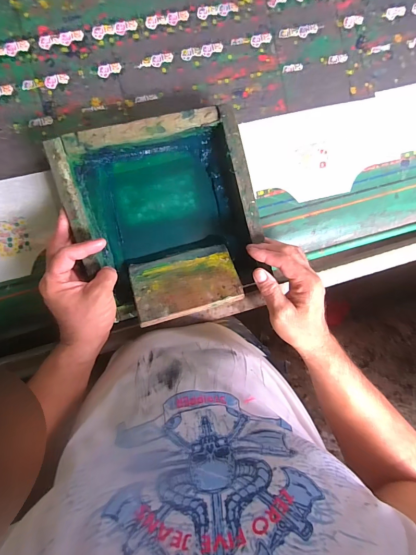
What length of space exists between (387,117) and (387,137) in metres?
0.032

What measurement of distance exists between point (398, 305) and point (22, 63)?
1.635 meters

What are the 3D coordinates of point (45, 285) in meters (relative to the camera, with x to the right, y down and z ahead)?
(-0.193, 0.009, 0.366)

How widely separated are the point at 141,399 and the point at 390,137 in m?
0.548

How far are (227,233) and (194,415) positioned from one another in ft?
0.855

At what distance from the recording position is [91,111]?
1.447ft

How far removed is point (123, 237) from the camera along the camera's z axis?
1.488ft

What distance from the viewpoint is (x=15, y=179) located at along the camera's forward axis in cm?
43.6

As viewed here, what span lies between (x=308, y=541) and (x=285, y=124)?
1.637ft

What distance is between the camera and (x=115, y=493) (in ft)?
0.832

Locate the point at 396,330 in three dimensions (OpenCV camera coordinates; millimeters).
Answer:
(785, 220, 1284)

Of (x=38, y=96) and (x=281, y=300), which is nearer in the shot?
(x=281, y=300)

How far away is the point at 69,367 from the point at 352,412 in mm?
358

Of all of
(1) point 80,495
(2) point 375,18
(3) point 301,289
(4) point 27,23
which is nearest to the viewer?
(1) point 80,495

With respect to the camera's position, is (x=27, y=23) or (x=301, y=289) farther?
(x=27, y=23)

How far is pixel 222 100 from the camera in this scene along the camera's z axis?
464 millimetres

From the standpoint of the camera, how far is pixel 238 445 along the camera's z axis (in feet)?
0.977

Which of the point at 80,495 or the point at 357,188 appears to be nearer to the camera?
the point at 80,495

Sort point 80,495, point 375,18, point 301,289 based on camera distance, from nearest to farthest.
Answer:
point 80,495
point 301,289
point 375,18

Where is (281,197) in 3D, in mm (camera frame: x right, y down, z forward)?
(116, -126, 486)

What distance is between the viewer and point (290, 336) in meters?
0.384

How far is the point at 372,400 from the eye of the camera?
39.4 cm

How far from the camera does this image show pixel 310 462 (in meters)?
0.276
